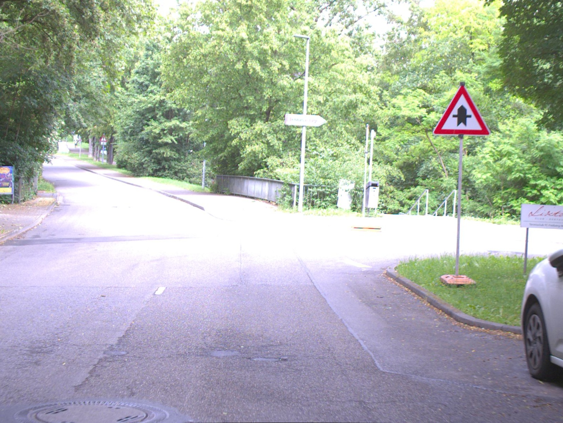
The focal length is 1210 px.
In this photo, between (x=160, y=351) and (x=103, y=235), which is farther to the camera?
(x=103, y=235)

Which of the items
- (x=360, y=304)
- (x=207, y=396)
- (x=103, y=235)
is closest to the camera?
(x=207, y=396)

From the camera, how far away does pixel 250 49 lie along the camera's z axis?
2173 inches

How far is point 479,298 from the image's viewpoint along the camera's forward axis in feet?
52.2

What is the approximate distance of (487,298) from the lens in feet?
51.6

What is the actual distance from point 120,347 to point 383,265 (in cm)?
1206

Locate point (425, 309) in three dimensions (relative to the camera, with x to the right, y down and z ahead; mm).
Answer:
(1787, 1198, 14928)

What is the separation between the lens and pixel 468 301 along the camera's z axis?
15.1 metres

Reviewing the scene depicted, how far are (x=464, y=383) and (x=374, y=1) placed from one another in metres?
65.9

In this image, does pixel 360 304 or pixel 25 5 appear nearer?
pixel 360 304

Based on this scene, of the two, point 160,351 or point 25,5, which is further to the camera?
point 25,5

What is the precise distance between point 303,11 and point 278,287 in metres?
43.4

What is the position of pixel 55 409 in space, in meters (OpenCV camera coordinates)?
(-1.45, 1.26, 7.72)

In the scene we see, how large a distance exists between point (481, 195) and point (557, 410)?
43313 millimetres

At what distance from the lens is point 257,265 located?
21553 mm

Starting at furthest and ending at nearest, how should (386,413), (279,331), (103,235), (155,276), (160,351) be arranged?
(103,235), (155,276), (279,331), (160,351), (386,413)

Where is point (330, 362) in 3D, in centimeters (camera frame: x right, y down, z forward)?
(41, 125, 1008)

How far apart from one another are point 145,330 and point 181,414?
4.51 m

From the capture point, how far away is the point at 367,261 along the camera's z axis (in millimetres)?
23018

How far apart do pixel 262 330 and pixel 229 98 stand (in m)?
50.3

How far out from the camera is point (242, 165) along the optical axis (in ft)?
206

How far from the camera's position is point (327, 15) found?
2537 inches

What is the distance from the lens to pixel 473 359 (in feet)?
34.5
